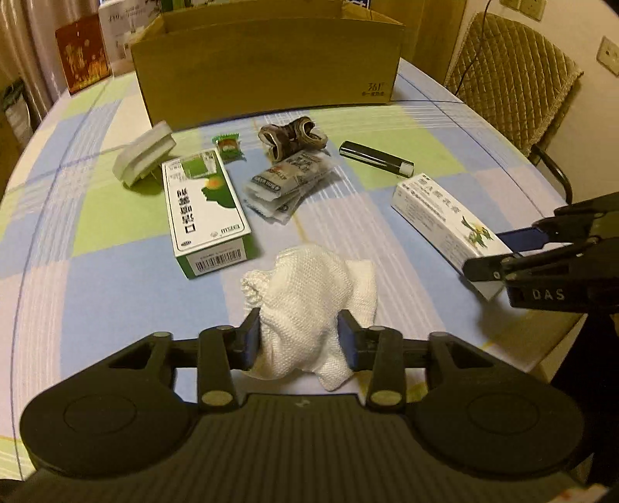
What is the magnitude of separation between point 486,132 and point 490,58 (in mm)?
572

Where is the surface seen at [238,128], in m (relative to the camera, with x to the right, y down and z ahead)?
(-0.080, -0.145, 0.333)

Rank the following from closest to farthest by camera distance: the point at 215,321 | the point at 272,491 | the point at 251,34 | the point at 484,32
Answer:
the point at 272,491, the point at 215,321, the point at 251,34, the point at 484,32

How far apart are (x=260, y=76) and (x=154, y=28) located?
0.199 meters

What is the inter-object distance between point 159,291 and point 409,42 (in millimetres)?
1024

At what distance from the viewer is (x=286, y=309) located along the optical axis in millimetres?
132

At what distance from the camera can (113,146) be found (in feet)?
1.026

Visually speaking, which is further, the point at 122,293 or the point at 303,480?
the point at 122,293

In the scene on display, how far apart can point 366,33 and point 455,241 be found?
27.2 centimetres

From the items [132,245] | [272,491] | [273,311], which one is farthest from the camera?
[132,245]

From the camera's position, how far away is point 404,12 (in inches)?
25.44

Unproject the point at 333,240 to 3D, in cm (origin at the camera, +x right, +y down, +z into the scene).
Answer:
(2.6, -0.3, 23.6)

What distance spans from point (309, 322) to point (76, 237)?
0.827 feet

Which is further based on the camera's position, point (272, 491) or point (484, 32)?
point (484, 32)

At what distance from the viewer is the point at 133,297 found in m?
0.195

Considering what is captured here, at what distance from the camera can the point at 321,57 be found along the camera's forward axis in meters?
0.300

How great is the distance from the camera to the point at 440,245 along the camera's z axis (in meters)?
0.227

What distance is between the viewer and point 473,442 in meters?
0.040

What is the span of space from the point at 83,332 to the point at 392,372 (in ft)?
0.738

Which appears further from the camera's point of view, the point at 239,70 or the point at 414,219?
the point at 239,70

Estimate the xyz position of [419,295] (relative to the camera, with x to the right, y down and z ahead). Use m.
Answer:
(0.091, 0.039, 0.208)

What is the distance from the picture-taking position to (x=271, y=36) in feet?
0.859

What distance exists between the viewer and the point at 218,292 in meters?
0.203
